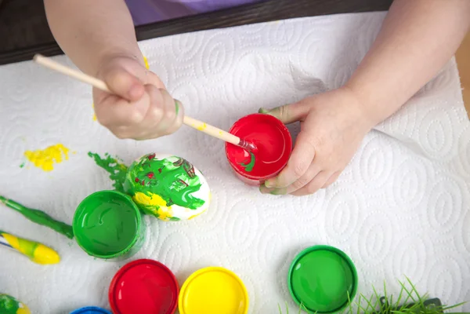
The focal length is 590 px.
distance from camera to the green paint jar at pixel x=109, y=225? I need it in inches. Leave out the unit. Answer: 15.2
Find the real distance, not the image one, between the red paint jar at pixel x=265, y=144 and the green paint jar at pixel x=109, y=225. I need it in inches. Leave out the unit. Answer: 4.5
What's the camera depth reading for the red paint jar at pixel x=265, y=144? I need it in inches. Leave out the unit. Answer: 15.2
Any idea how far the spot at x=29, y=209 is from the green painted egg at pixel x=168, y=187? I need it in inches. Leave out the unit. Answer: 4.2
